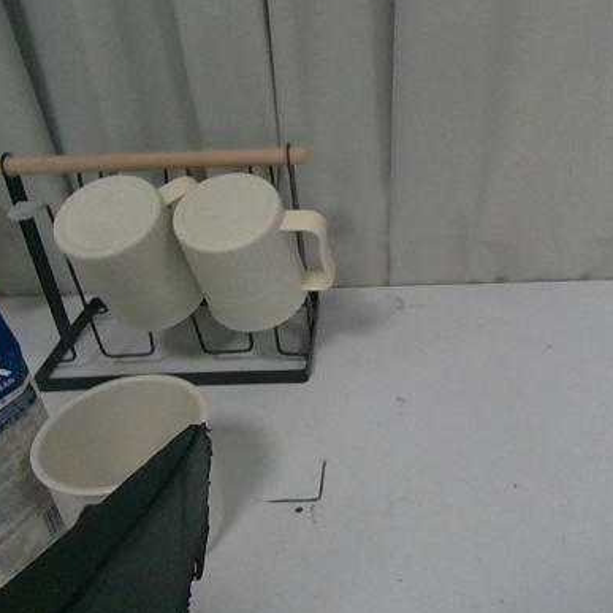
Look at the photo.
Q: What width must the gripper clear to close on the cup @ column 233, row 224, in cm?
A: It's about 9.6 cm across.
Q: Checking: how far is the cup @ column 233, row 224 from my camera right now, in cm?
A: Roughly 42.6 cm.
